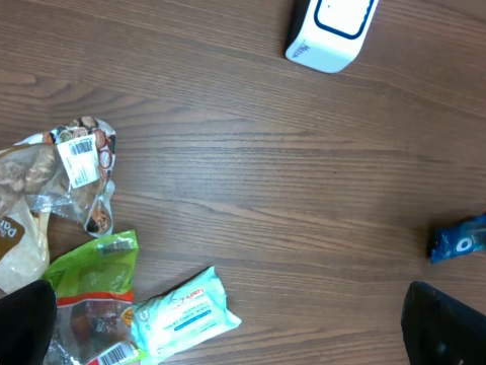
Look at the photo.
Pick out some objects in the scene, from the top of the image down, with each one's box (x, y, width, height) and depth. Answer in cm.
1. white plastic box: [286, 0, 92, 73]; 42.1 cm
2. green plastic snack bag: [43, 231, 101, 134]; 36.9 cm

